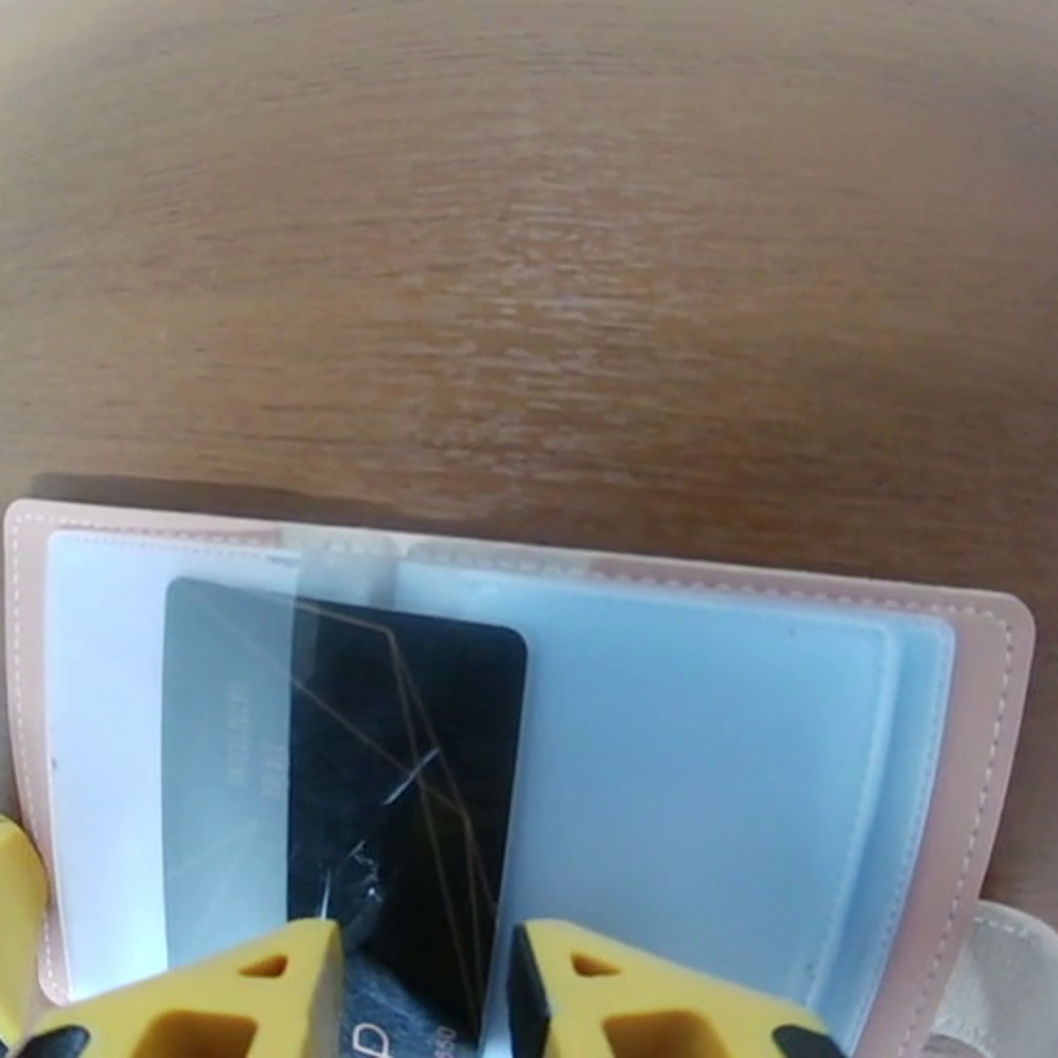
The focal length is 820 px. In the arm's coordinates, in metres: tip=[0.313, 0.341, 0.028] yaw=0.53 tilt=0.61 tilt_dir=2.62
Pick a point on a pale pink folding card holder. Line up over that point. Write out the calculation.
Pale pink folding card holder: pixel (993, 753)
Where the gripper would land: (496, 904)
Gap right in the image ≈ 0.066 m
Gap up in the image ≈ 0.019 m
Image right, in the arm's axes = (cos(yaw), sin(yaw)) = (cos(0.53), sin(0.53)) = (0.863, 0.506)
Image up, in the arm's axes = (-sin(yaw), cos(yaw)) = (-0.506, 0.863)
Move = gap right · image right + gap up · image up = 0.066 · (0.863, 0.506) + 0.019 · (-0.506, 0.863) = (0.047, 0.050) m
Goal = tip + move = (0.313, 0.341) + (0.047, 0.050) = (0.360, 0.391) m
Length of the move = √(0.047² + 0.050²) = 0.069 m
Lined up to begin with (within 0.02 m)? 0.069 ≥ 0.02, so no
